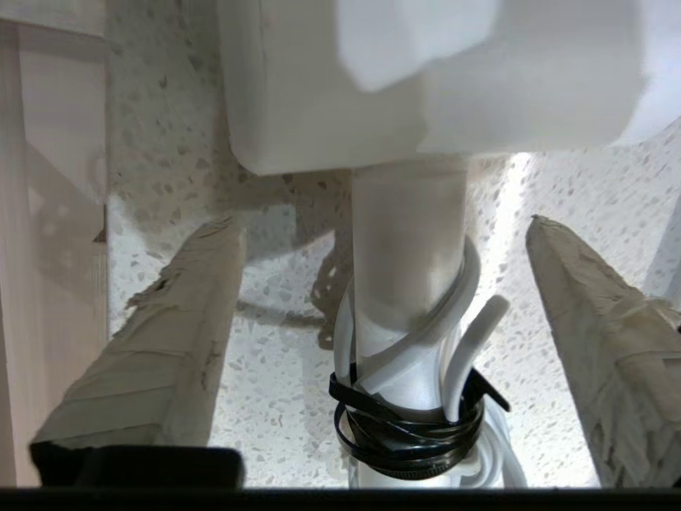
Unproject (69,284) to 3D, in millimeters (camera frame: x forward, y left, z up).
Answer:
(757, 443, -47)

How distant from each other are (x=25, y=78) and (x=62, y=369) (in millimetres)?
476

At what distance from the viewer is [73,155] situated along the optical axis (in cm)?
69.5

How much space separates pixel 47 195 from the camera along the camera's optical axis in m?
0.706

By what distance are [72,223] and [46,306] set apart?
5.90 inches

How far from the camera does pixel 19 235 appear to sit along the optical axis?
709mm

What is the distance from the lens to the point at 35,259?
28.68 inches

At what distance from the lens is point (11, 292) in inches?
28.16

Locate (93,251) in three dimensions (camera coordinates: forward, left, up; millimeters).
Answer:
(749, 400, 7)

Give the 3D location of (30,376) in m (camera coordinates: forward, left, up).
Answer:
(0.775, 0.521, -0.203)

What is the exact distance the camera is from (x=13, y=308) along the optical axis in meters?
0.722

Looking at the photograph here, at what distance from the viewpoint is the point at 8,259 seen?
70.5 cm

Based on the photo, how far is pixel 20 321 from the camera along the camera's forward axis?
2.416 feet

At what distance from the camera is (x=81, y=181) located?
71.0 cm
